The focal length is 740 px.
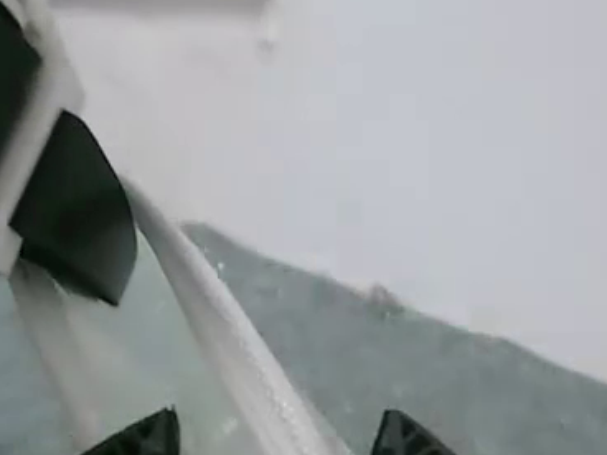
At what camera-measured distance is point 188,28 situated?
26.55 inches

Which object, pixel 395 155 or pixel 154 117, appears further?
pixel 154 117

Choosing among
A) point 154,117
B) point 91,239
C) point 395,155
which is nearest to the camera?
point 91,239

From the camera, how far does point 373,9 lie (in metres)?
0.53

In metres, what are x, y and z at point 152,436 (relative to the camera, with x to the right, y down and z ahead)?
(-0.024, 0.034, 0.118)

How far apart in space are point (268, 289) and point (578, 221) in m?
0.20

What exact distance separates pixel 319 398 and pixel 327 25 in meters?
0.29

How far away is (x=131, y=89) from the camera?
0.76 m

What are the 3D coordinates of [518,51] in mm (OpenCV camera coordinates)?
(127, -104, 464)

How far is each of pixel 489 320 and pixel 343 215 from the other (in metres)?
0.14

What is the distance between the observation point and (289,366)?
0.42m

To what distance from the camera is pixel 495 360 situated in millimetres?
439

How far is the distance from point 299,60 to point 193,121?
0.491 feet

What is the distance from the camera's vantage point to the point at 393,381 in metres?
0.41

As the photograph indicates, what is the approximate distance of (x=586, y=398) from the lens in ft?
1.34

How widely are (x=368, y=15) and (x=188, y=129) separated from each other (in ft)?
0.77

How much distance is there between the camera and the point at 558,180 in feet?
1.51

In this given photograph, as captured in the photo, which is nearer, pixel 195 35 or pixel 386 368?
pixel 386 368

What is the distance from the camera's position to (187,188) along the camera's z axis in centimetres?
72.6

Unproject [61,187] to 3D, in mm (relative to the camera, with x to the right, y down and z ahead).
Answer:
(-47, -8, 141)

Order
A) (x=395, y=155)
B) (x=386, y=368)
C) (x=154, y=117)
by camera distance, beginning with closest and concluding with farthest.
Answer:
(x=386, y=368) → (x=395, y=155) → (x=154, y=117)

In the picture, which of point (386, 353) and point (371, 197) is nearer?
point (386, 353)

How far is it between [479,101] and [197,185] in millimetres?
312
